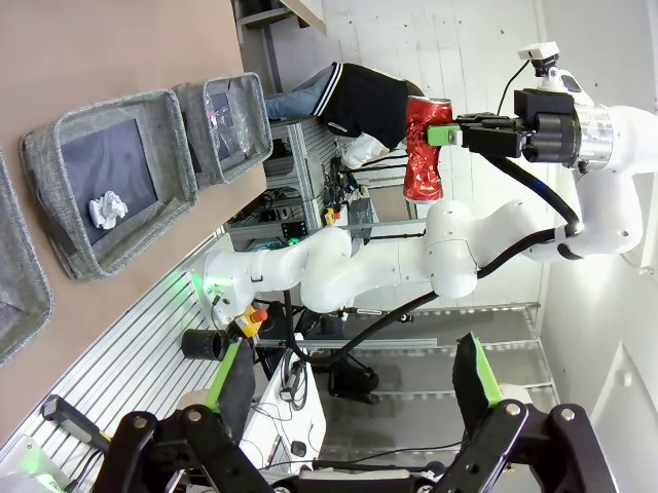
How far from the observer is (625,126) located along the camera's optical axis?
32.9cm

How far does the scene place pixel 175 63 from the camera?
0.669 meters

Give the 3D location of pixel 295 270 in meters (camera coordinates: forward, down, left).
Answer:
(0.952, 0.043, 0.094)

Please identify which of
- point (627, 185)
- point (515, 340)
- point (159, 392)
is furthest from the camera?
point (515, 340)

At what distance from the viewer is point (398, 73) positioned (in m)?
3.022

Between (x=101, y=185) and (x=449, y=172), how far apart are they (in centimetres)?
329.9

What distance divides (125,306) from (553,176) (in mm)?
3719

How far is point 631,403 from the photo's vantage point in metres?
1.688

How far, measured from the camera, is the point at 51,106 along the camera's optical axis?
1.280ft

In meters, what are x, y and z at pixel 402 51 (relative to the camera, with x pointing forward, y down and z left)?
(2.917, -1.779, -0.617)

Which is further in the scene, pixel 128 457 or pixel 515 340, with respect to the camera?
pixel 515 340

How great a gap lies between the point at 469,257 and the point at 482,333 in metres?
3.543

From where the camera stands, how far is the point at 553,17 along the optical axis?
2.296 m

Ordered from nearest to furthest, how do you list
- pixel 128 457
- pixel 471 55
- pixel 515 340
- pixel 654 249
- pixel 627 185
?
pixel 128 457 < pixel 627 185 < pixel 654 249 < pixel 471 55 < pixel 515 340

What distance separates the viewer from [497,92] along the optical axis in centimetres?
293.7

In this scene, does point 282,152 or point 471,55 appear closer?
point 282,152

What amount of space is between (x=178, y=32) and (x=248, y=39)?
2.470 m

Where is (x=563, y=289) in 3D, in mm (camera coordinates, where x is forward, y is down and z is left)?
(3036, 333, -2178)

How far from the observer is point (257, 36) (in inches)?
113.56

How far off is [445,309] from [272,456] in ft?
11.522

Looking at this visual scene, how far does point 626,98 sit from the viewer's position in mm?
1619

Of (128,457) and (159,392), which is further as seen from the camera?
(159,392)

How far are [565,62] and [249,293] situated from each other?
3029 mm
